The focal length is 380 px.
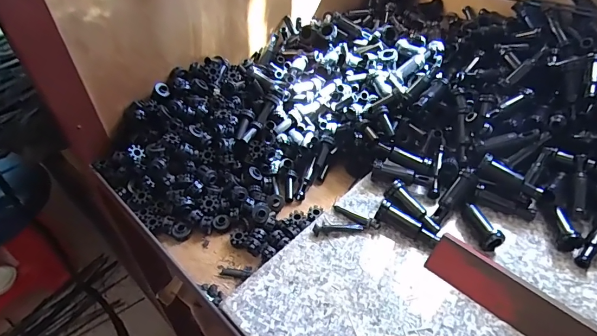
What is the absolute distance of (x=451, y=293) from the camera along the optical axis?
0.35 metres

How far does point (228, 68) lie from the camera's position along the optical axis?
1.667 feet

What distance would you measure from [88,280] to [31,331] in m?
0.19

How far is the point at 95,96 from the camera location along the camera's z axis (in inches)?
16.57

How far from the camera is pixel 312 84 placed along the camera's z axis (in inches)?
19.75

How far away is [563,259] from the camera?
379 millimetres

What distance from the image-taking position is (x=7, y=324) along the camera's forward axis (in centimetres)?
114.2

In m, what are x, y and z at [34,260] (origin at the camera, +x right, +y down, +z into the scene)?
(-0.763, 0.267, 1.124)

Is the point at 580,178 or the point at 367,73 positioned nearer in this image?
the point at 580,178

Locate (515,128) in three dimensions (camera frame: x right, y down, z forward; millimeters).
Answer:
(247, -44, 433)

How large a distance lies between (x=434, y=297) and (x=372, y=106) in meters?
0.23

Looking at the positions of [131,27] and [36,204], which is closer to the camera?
[131,27]

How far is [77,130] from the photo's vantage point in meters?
0.43

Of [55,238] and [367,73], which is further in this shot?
[55,238]

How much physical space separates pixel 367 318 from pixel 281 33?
0.42m

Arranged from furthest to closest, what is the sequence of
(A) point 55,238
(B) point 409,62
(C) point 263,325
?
(A) point 55,238 → (B) point 409,62 → (C) point 263,325

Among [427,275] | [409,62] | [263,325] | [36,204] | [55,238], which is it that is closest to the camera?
[263,325]

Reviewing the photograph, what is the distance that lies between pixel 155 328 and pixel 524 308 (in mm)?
1028

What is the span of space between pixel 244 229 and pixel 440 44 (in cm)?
35.9

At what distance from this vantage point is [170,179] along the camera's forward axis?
0.42 meters

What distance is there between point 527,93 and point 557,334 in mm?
274

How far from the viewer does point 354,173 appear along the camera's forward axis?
0.49 meters

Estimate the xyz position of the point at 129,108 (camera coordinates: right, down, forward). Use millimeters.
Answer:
(-199, -70, 454)
